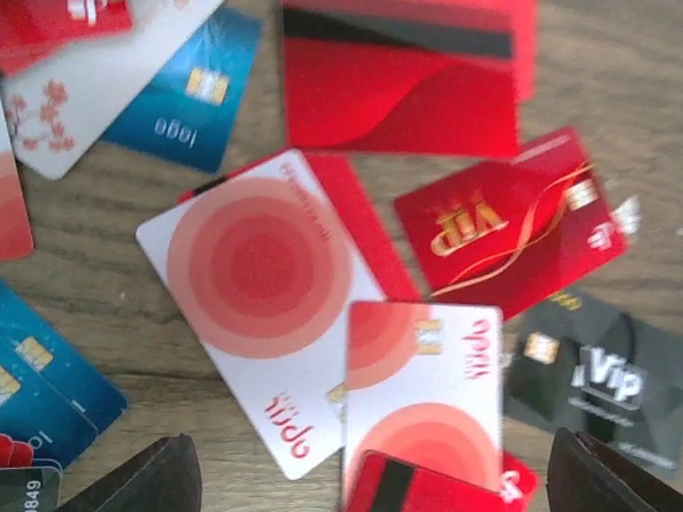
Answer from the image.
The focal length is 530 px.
**Let me know the depth of pixel (462, 15). In m, please. A rough figure will do.**
0.19 m.

**Let me know the depth of pixel (318, 182). In m, please. A rough figure will do.**
0.17 m.

**Let me know the depth of pixel (156, 162). In m, please. A rough figure will do.**
0.15 m.

**Let me know the depth of pixel (638, 16). In m, please. A rough figure will do.**
0.22 m.

**Let me know the depth of pixel (365, 46). In m, please. A rough figure will do.**
0.18 m.

**Let me know the depth of pixel (6, 177). In m, please. A rough figure will do.**
0.14 m.

**Range to pixel (493, 18)? In m, please. A rough figure will do.**
0.19 m.

